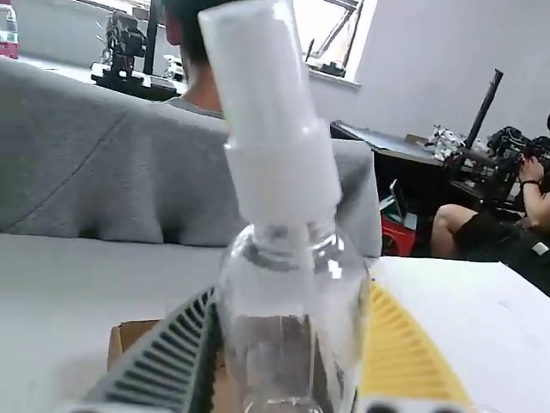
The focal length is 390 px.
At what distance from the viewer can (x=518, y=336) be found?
488mm

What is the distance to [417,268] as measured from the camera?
0.612 meters

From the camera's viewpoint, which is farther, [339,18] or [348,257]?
[339,18]

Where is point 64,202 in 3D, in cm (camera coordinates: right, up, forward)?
(-23.3, 0.6, 43.0)

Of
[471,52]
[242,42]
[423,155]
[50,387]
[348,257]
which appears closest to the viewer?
[242,42]

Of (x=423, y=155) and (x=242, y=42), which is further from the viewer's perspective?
(x=423, y=155)

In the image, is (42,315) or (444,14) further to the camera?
(444,14)

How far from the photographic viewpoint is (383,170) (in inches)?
93.81

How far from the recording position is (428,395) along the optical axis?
0.250 feet

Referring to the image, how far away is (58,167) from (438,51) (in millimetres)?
3162

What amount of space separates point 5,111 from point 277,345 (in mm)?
393

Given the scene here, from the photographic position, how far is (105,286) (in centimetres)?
39.6

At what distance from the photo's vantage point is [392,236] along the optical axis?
2034 millimetres

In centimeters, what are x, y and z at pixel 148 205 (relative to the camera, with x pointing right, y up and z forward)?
(-15.1, 0.3, 45.9)

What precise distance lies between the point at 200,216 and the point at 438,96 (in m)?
3.089

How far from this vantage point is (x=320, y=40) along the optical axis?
2.835 meters

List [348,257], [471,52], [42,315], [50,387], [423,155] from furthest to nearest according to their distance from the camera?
[471,52], [423,155], [42,315], [50,387], [348,257]

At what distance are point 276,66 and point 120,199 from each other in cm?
40.1

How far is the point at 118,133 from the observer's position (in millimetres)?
399

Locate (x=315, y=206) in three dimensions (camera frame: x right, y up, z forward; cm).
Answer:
(1.0, 0.1, 9.5)

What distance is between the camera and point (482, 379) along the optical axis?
39.6cm

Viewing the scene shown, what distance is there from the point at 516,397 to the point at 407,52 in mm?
2983

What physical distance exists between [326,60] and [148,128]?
107.65 inches
